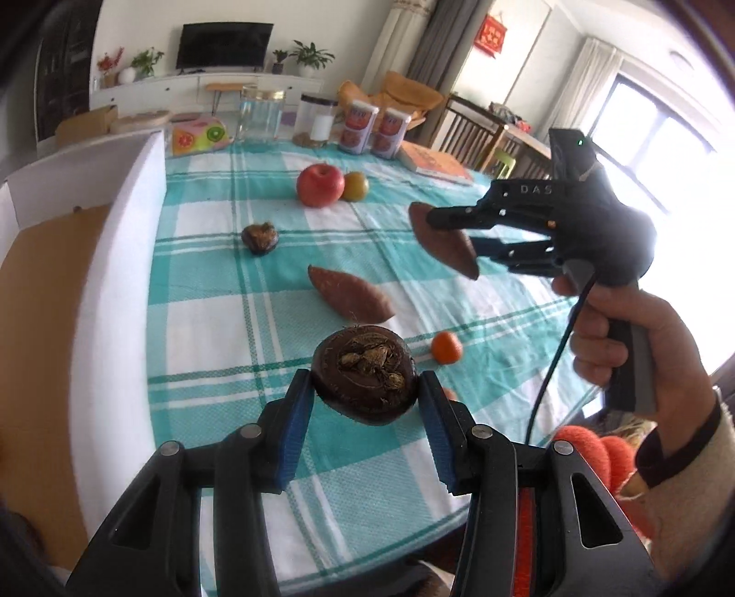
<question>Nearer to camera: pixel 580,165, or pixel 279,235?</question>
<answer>Pixel 580,165</answer>
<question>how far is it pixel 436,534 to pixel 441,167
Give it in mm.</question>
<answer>726 mm</answer>
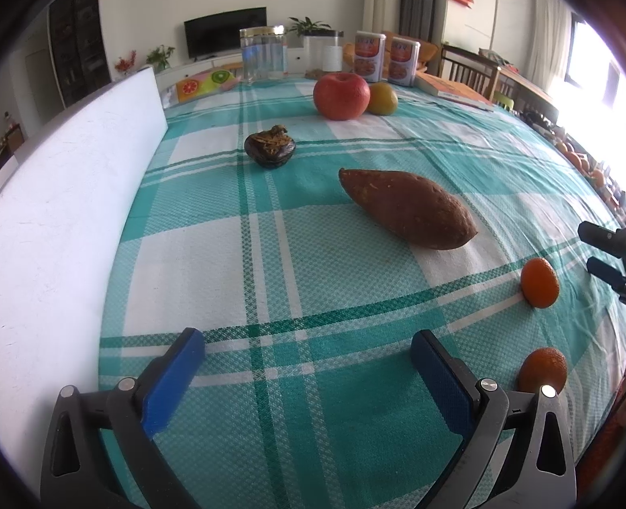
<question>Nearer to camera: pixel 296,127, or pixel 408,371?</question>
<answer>Pixel 408,371</answer>
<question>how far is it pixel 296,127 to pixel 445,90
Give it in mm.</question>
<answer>414 mm</answer>
